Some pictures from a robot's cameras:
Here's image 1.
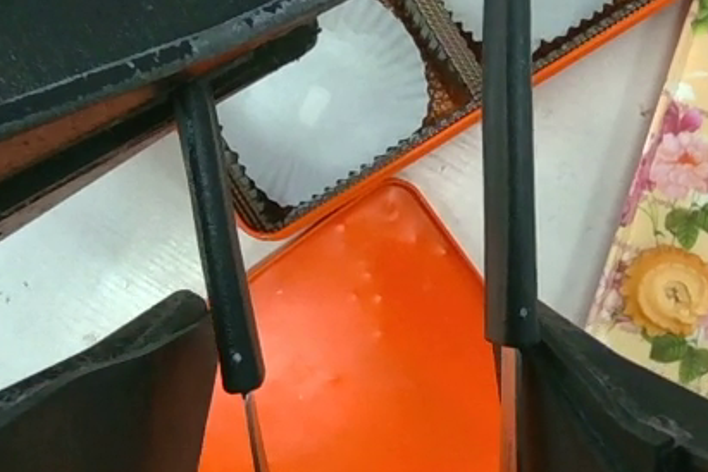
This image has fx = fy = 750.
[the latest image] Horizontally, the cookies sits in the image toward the right.
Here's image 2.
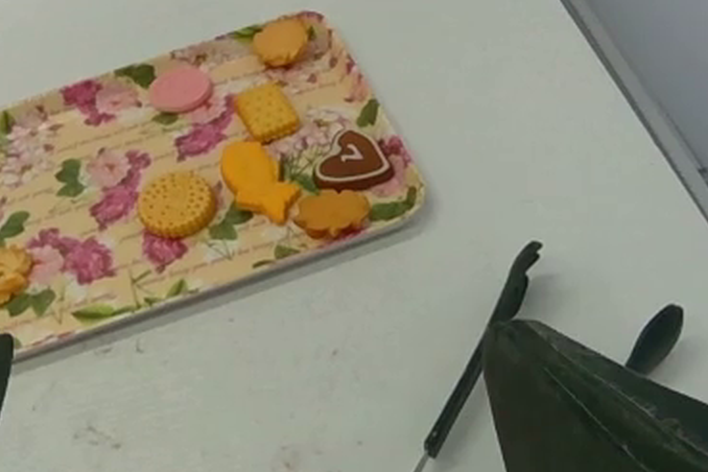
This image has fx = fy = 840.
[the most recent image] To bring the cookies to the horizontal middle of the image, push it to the right.
